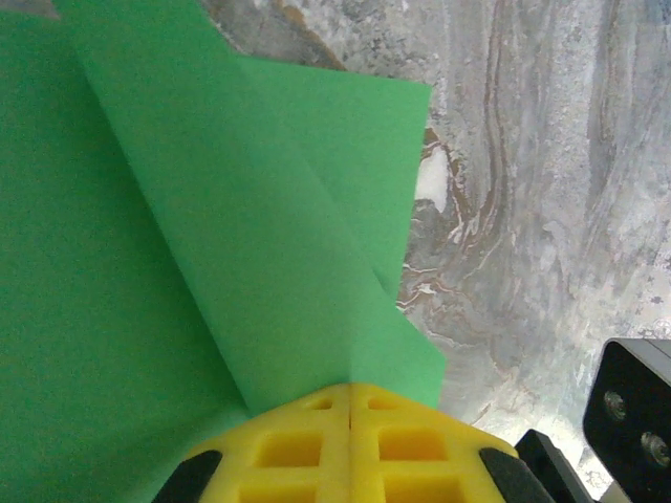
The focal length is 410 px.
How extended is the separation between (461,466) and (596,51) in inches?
8.23

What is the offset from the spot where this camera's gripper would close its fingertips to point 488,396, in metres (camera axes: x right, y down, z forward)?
(0.077, 0.042, 0.125)

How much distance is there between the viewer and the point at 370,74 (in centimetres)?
9.5

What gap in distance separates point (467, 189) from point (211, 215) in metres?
0.10

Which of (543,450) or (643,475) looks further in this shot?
(543,450)

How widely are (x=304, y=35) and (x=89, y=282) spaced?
0.06 meters

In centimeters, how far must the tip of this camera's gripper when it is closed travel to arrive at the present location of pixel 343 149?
5.8

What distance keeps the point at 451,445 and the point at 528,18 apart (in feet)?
0.46

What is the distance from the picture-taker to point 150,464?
7.6cm

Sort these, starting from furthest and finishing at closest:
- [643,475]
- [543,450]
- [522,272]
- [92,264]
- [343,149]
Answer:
[522,272]
[543,450]
[643,475]
[343,149]
[92,264]

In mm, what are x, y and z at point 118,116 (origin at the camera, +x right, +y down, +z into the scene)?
(-32, -20, 59)

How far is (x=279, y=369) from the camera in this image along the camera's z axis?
8.2 centimetres

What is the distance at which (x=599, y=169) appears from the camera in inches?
9.72

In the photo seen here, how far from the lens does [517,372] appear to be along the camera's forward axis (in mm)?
243

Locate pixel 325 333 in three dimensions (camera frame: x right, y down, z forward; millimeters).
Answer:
(-3, 17, 88)

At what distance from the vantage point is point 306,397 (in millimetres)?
82

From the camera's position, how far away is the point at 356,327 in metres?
0.09

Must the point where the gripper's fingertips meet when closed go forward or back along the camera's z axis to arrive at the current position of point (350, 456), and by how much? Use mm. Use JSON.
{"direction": "back", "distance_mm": 31}

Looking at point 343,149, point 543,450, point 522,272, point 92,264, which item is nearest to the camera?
point 92,264

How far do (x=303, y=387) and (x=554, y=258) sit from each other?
0.20m

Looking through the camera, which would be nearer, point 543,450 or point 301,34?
point 301,34

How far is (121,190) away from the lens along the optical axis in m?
0.06

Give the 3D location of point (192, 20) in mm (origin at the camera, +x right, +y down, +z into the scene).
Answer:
(-22, -35, 61)

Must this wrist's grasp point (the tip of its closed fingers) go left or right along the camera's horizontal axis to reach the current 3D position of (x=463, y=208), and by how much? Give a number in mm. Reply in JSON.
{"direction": "right", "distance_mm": 41}

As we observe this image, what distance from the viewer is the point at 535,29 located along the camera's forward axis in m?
0.14

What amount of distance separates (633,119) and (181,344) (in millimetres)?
319

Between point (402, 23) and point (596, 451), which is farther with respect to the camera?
point (596, 451)
